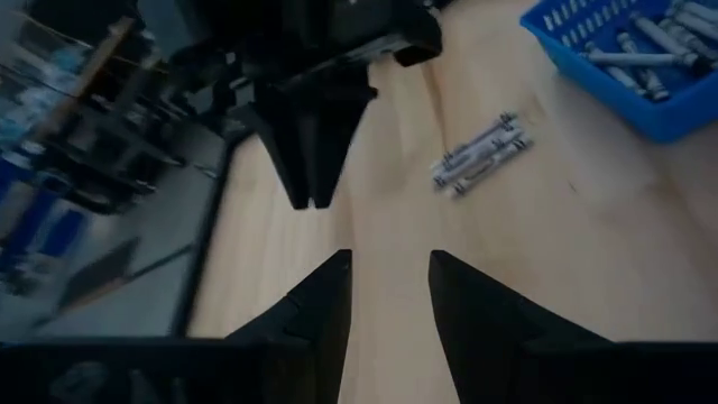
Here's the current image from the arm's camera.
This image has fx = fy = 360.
the grey crayons at pixel (481,152) left or right of hand	Right.
the grey crayons at pixel (481,152) along-axis offset from fingertips	222 millimeters.
